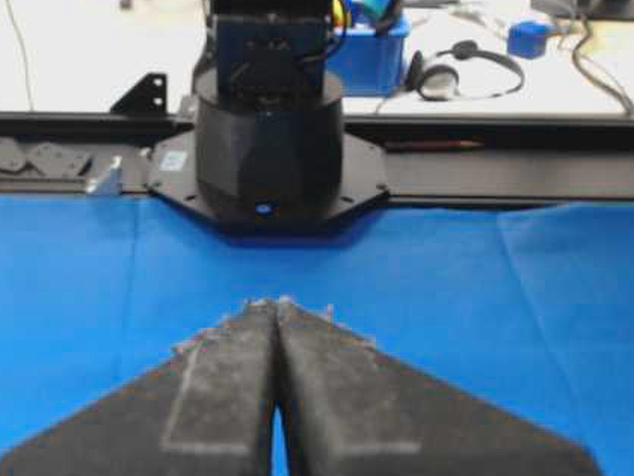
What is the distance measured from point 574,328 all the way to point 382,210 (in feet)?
0.626

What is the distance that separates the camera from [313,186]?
74.8 cm

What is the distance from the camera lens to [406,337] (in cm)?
64.3

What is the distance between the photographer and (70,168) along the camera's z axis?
0.835 metres

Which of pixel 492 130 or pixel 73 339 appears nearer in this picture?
pixel 73 339

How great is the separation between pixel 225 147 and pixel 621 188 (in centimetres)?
34.1

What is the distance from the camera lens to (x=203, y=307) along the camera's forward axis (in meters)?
0.662

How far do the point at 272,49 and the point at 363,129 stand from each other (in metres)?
0.229

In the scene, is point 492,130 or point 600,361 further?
point 492,130

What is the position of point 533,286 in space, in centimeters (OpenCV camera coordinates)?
(15.3, 3.5, 70.7)

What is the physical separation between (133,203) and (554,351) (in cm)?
34.8

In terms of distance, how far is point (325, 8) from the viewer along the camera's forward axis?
666 millimetres

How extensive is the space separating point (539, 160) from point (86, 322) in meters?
0.440

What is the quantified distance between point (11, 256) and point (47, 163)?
0.152 metres

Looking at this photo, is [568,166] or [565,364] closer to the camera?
[565,364]

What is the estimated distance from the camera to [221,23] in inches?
26.02

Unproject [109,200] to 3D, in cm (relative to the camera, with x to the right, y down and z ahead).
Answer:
(-16.8, -3.1, 78.9)

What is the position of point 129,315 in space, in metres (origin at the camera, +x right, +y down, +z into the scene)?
(-0.126, 0.051, 0.650)

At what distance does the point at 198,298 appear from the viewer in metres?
0.671

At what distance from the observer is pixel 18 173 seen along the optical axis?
0.829 m

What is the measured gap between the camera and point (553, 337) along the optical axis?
653 mm
